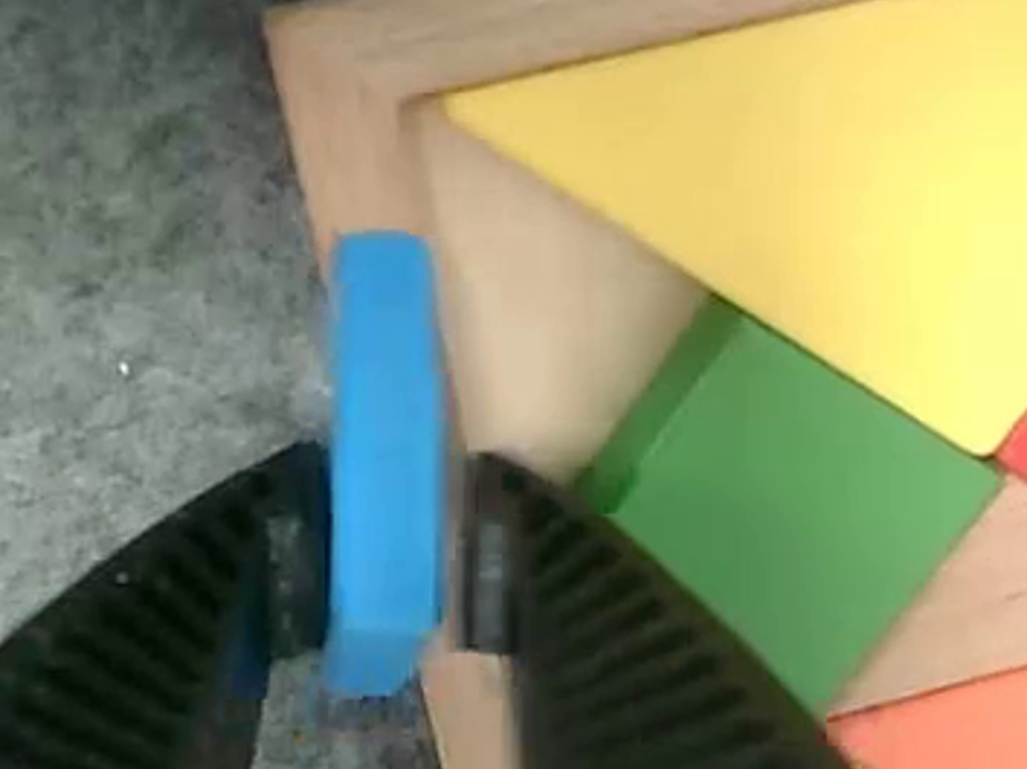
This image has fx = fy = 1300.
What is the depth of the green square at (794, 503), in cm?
14.0
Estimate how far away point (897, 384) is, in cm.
13.2
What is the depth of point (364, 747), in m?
0.145
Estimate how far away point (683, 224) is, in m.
0.124
